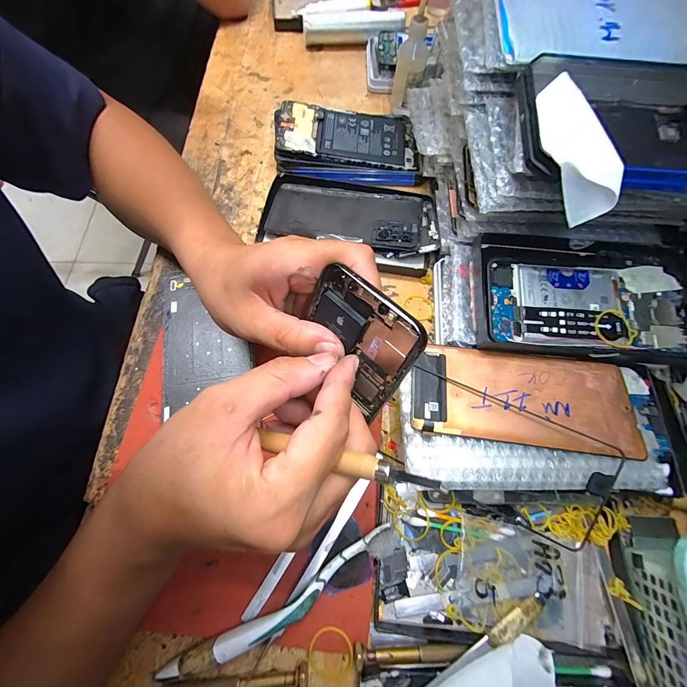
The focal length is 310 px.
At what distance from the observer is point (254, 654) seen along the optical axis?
0.21 m

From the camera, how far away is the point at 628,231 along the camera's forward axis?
272mm

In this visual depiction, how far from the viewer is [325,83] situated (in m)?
0.42

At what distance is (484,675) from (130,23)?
951 millimetres

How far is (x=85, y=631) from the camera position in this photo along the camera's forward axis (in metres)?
0.14

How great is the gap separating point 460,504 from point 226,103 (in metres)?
0.52

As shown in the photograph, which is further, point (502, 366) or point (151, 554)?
point (502, 366)

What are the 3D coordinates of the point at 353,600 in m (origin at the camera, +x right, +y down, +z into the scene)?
(0.007, 0.177, 0.214)

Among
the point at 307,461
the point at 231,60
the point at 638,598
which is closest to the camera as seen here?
the point at 307,461

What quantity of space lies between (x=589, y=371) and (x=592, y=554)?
131mm

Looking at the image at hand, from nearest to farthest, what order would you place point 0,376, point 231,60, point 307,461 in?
point 307,461, point 0,376, point 231,60

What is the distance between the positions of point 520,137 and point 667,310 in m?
0.18

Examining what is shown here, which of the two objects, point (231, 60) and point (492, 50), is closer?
point (492, 50)

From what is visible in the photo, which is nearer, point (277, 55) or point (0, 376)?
point (0, 376)

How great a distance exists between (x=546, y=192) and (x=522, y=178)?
0.066 ft

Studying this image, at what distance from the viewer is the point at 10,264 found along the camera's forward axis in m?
0.24

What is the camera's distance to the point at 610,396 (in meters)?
0.23

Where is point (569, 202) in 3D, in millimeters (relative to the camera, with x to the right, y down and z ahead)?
(143, -89, 196)

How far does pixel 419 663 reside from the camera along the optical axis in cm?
19.7

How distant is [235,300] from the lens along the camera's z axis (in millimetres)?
189

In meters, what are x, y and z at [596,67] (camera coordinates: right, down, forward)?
(0.175, -0.192, 0.216)

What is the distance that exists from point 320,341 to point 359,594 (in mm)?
180

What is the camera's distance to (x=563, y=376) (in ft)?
0.79
